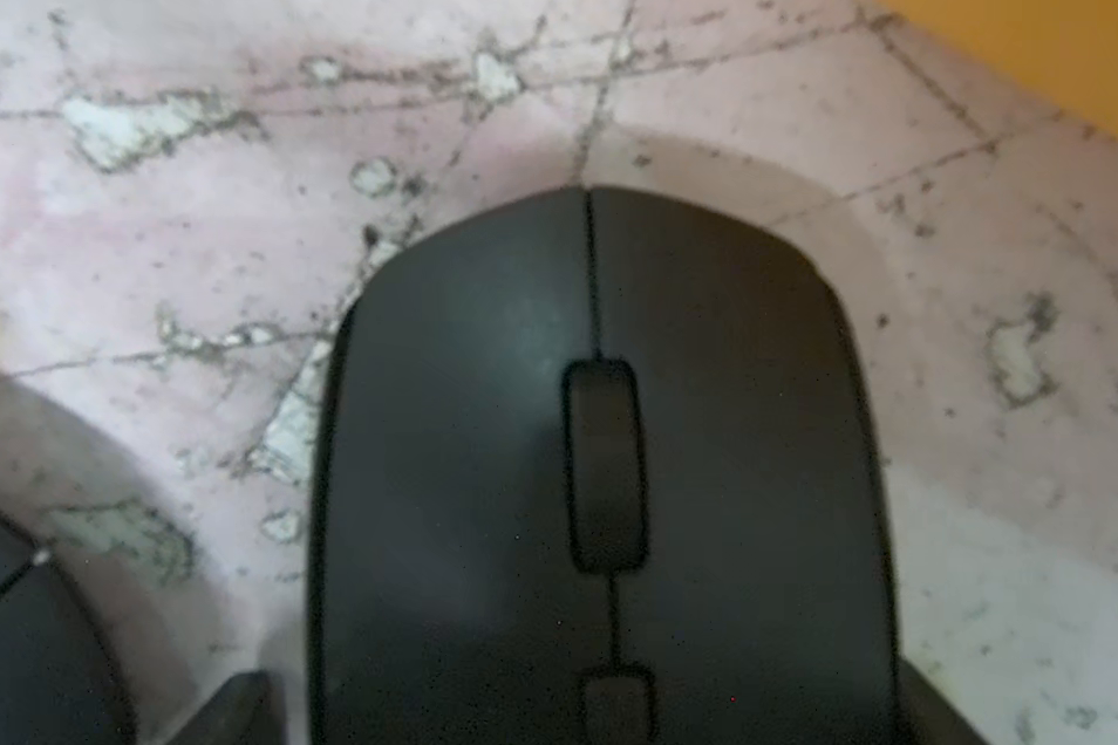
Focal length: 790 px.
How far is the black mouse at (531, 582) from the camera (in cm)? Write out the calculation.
Physical span ≈ 5.8 cm
Edge pixels: (309, 582), (891, 582)
Span in pixels = 891 − 309 = 582 px
Depth = focal length × physical span ÷ span in pixels = 790 × 5.8 ÷ 582 = 7.9 cm
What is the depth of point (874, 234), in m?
0.095
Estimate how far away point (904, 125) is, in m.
0.093
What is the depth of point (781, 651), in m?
0.077
